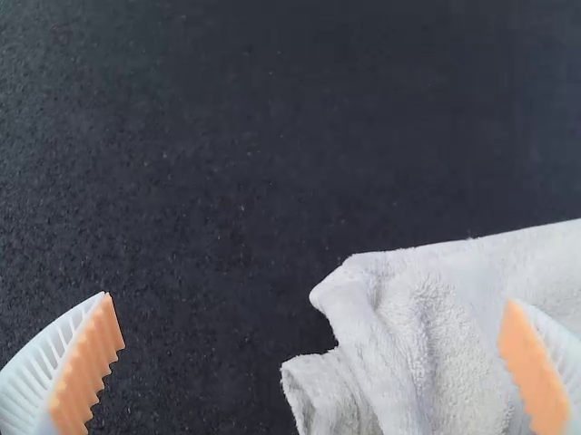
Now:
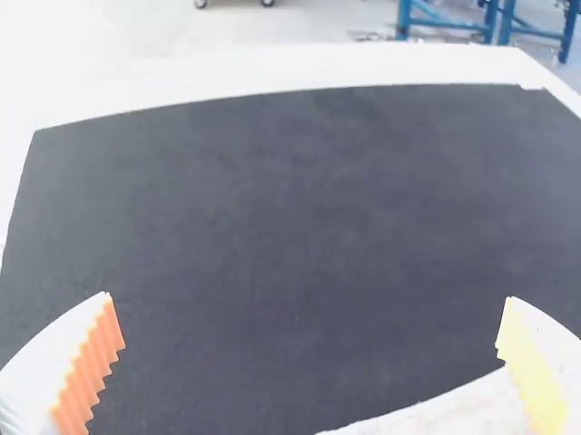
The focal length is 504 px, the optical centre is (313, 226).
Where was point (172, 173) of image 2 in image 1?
out of view
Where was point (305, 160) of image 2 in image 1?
out of view
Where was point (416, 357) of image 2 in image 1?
[560, 143]
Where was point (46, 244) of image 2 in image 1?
out of view
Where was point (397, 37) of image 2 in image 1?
out of view
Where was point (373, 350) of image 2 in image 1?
[512, 118]
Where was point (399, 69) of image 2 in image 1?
out of view
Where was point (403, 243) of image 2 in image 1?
[526, 16]
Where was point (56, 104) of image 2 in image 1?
out of view
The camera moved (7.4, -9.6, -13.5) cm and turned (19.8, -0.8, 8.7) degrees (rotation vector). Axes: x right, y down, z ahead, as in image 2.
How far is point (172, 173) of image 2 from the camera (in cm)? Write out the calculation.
In image 1: out of view, so can't triangulate
Depth ≈ 61.3 cm
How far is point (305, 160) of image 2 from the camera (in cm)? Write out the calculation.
In image 1: out of view, so can't triangulate
Depth ≈ 65.2 cm
